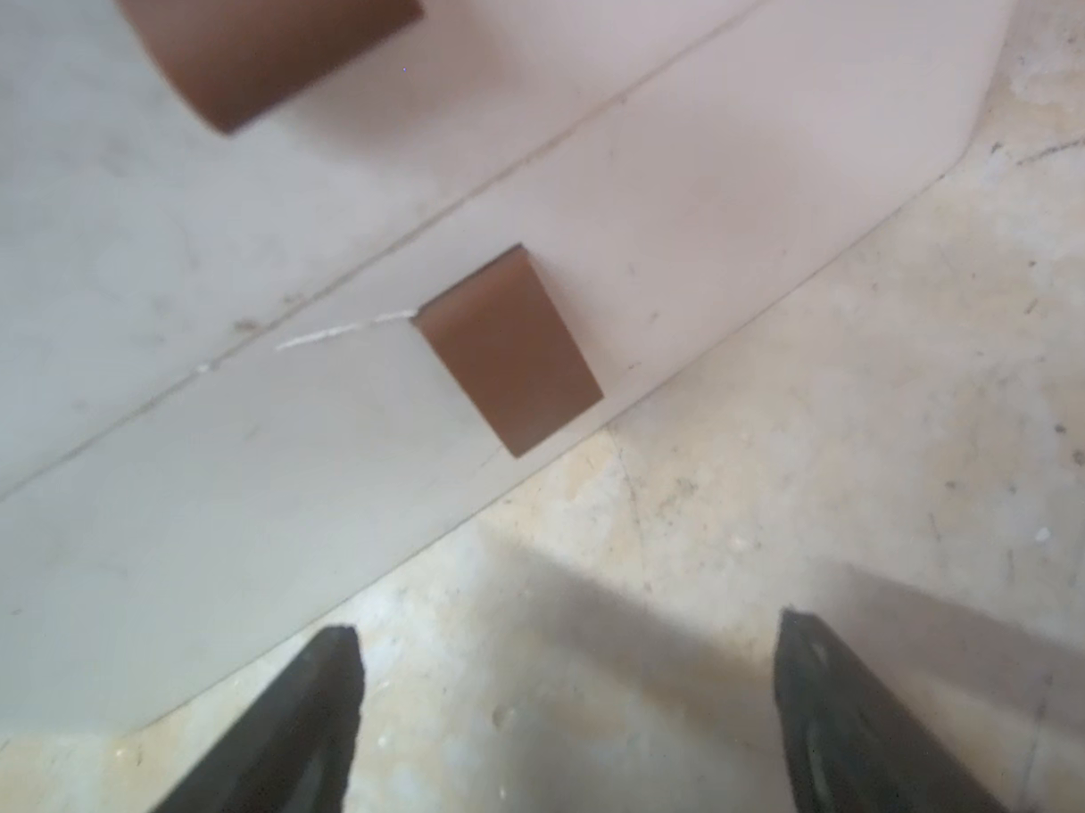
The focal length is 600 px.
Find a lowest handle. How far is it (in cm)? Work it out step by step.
Pixel: (509, 353)
Endpoints: (461, 389), (562, 317)
Size in the image = sqrt((562 - 461)^2 + (389 - 317)^2) = 124 px
Actual size: about 2.0 cm
Distance = focal length * actual size / size in the image = 600 * 2.0 / 124 = 9.7 cm
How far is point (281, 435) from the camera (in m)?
0.09
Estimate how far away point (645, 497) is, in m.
0.13
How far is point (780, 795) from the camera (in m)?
0.10
